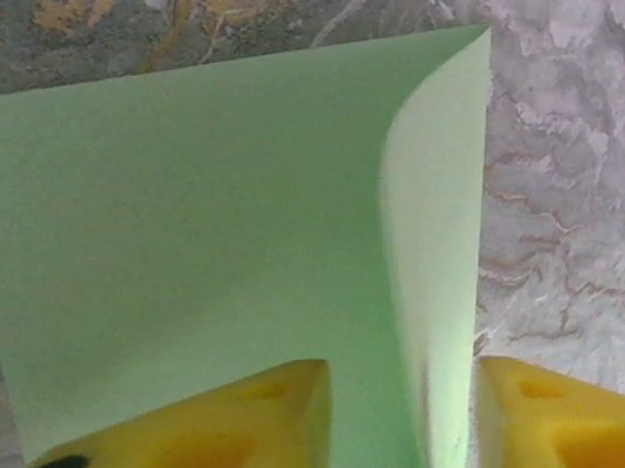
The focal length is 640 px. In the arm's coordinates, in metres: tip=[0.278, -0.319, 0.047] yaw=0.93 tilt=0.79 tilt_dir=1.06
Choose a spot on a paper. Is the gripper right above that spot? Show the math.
Paper: pixel (223, 234)
Spot straight below the gripper: (289, 315)
Offset right in the image ≈ -0.011 m
Offset up in the image ≈ 0.019 m
Image right, in the arm's axes = (cos(yaw), sin(yaw)) = (cos(0.93), sin(0.93)) = (0.598, 0.802)
Image up, in the arm's axes = (-sin(yaw), cos(yaw)) = (-0.802, 0.598)
Move = offset right × image right + offset up × image up = -0.011 × (0.598, 0.802) + 0.019 × (-0.802, 0.598) = (-0.022, 0.003) m
Goal = tip + move = (0.278, -0.319) + (-0.022, 0.003) = (0.256, -0.316) m
Distance to move = √((-0.022)² + 0.003²) = 0.022 m
Lined up (within 0.02 m)? 0.022 ≥ 0.02, so no
